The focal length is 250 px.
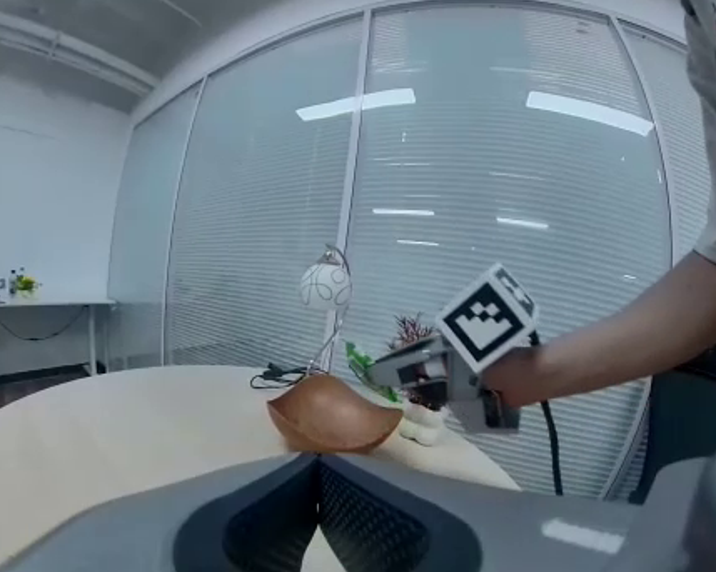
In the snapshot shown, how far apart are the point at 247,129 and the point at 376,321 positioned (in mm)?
1132

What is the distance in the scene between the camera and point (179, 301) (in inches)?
46.56

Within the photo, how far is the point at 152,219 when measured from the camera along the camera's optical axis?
53.07 inches

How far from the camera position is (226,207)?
1118 mm

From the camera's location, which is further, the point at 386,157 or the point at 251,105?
the point at 251,105

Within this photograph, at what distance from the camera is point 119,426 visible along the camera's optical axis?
0.278 metres

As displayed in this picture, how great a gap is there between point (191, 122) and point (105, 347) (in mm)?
1996

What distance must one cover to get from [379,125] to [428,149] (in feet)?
0.686

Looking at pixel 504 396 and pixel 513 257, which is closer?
pixel 504 396

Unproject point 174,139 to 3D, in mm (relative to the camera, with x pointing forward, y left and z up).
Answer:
(1361, 1173, 1061)

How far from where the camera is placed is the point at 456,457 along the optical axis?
426 mm

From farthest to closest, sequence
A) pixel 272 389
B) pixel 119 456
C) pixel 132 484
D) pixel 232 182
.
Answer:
pixel 232 182 → pixel 272 389 → pixel 119 456 → pixel 132 484

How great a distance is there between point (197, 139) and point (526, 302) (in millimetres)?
1764

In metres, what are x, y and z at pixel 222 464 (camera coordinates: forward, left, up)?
(0.284, 0.198, -0.267)

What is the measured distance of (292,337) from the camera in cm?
93.3

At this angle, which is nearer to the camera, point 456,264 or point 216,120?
point 456,264

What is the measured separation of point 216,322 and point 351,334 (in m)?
0.690

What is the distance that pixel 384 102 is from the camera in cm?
90.8

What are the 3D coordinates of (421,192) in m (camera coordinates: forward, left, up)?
(0.836, -0.210, 0.308)

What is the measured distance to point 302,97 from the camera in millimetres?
1041

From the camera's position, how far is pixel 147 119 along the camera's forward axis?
5.202ft

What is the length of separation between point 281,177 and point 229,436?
0.998m

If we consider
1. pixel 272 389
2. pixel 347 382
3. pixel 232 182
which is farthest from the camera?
pixel 232 182
